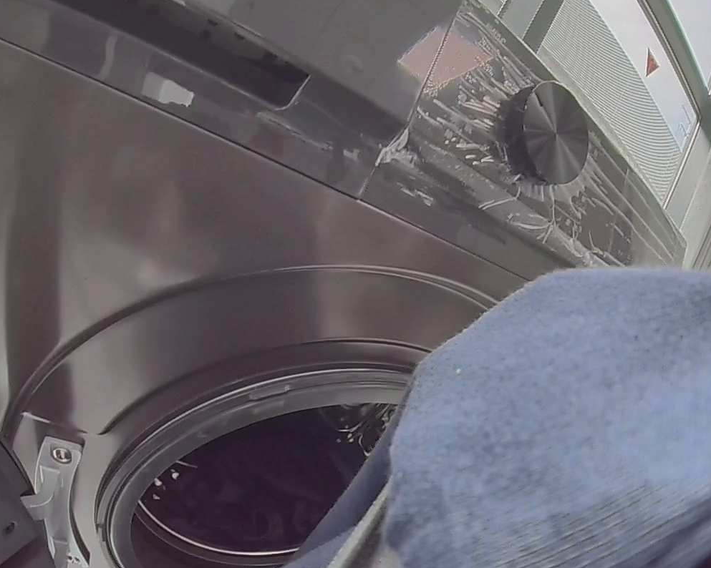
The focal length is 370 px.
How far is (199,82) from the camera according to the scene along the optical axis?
0.128 metres

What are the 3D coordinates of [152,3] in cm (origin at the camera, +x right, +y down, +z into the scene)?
(-8.0, -9.8, 10.9)

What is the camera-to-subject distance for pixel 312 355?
206 mm

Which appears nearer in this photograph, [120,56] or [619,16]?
[120,56]

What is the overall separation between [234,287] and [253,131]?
70 millimetres

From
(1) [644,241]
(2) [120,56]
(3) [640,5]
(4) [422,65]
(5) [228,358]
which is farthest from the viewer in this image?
(3) [640,5]

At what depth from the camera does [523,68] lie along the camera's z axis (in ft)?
0.549

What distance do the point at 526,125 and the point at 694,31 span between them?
2177 millimetres

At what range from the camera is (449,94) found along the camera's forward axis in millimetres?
154

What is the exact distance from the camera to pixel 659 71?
114.5 centimetres

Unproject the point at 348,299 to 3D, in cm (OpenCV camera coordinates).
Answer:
(-0.4, 0.8, 19.5)

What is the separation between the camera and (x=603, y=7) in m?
0.930

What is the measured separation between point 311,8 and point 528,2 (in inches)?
42.62

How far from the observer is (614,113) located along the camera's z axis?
114.8cm

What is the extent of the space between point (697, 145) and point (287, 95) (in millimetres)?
2355

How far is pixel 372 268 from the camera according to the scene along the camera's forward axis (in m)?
0.188

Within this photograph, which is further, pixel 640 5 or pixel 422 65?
pixel 640 5
